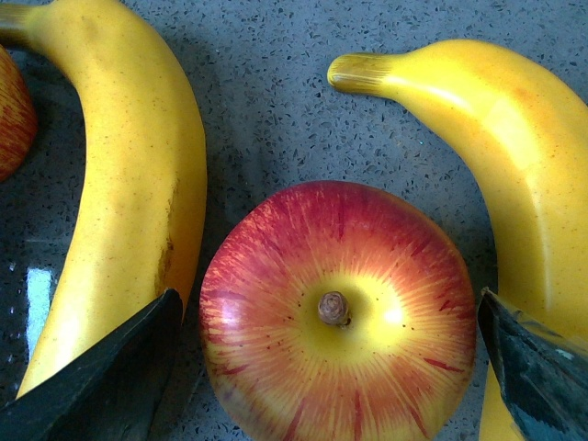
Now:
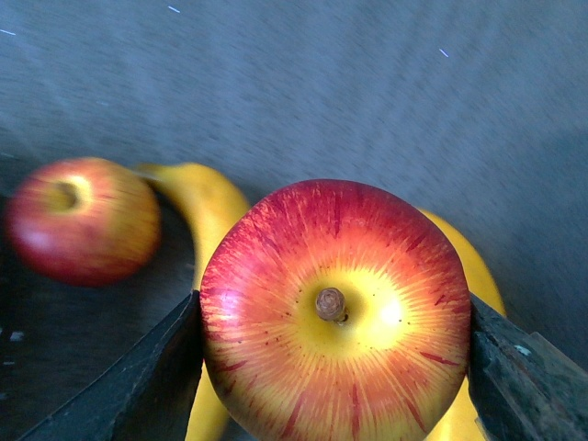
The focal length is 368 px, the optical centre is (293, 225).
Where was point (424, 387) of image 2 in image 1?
moved
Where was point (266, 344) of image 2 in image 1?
moved
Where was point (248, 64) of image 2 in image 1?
out of view
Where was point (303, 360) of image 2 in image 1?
moved
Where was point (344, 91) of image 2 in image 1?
out of view
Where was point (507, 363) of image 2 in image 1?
on the gripper
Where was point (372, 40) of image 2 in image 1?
out of view
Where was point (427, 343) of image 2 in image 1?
moved
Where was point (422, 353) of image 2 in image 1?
moved
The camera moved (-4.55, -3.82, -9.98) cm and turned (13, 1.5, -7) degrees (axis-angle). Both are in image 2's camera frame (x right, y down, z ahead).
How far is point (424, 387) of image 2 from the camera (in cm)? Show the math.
Same point in image 1: it moved, so can't triangulate
Estimated depth ≈ 7.6 cm
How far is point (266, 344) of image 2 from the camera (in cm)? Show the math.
Same point in image 1: it moved, so can't triangulate
Estimated depth ≈ 7.8 cm
